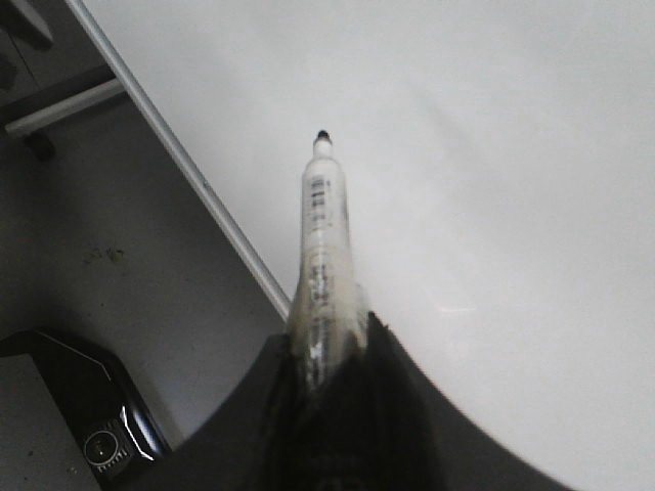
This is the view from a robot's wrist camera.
How far off is the spot at 503,61 from whoever took this picture, in cm?
27.0
distance from camera to the spot at 29,311, in cm?
102.1
I'm trying to figure out if the spot at 466,143 or the spot at 142,35 is closer to the camera. Which?
spot at 466,143
What's the depth of the spot at 180,359 in this frame, in cm?
104.9
